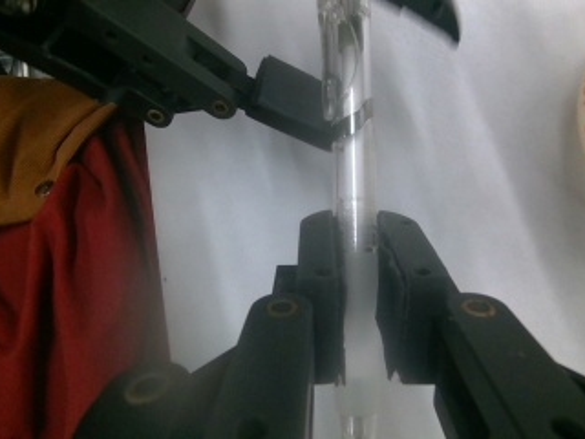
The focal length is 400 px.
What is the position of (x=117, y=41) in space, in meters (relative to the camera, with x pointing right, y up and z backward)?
(-0.046, 0.048, -0.109)

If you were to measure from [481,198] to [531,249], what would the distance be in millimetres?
25

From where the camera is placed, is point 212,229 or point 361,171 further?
point 212,229

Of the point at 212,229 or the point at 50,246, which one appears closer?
the point at 212,229

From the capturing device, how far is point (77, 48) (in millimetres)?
115

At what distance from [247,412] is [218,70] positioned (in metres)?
0.105

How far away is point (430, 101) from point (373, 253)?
93 millimetres

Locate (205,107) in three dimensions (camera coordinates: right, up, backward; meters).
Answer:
(-0.026, 0.035, -0.124)

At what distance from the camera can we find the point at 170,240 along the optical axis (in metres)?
0.185

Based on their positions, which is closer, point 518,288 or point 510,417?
point 510,417

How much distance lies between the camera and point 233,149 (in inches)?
7.15

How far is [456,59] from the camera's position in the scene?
0.154 metres

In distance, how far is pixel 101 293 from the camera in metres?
0.249

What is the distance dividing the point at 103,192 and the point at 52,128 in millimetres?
79

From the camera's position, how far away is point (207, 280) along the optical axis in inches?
6.93

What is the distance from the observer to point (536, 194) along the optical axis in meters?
0.137

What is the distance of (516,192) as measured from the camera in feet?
0.458

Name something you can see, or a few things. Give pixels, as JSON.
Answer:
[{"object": "clear plastic pen", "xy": [353, 183]}]
